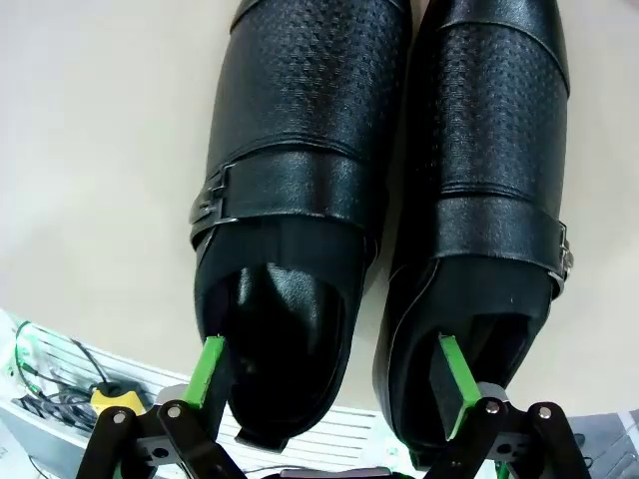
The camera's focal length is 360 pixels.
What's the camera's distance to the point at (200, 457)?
Around 8.1 cm.

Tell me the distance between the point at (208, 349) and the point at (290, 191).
Around 6.9 cm.

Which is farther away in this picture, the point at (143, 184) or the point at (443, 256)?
The point at (143, 184).

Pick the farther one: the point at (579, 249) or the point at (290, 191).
The point at (579, 249).

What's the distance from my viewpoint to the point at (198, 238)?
Around 13.8 cm.

